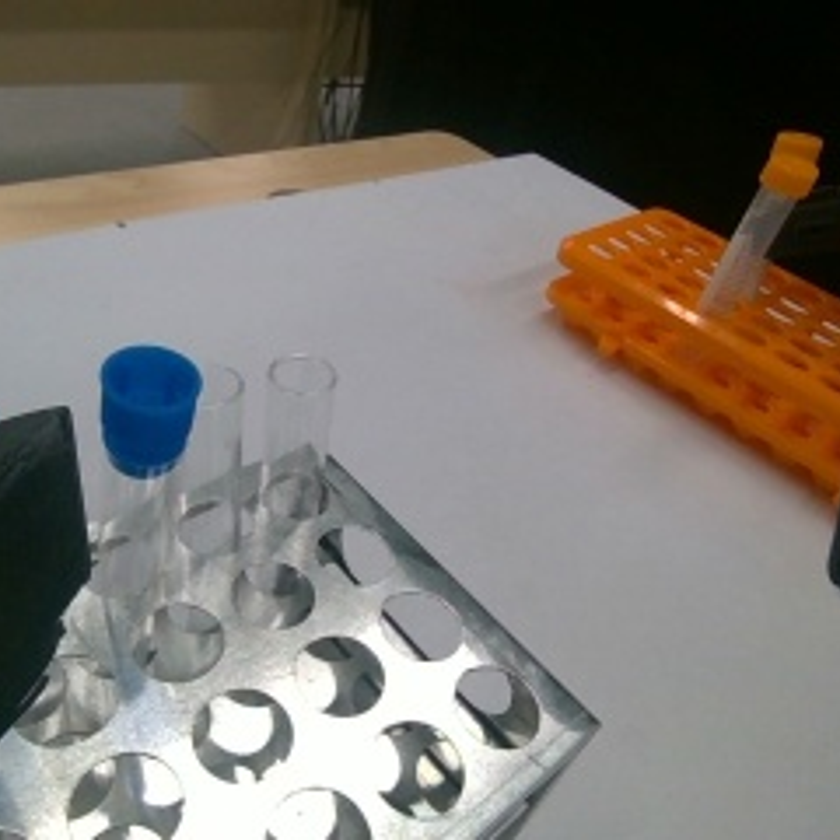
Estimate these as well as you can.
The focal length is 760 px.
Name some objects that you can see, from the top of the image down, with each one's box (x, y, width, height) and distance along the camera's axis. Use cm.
1. clear glass test tube: [259, 354, 77, 164]; 16.3 cm
2. clear glass test tube: [175, 360, 70, 196]; 16.9 cm

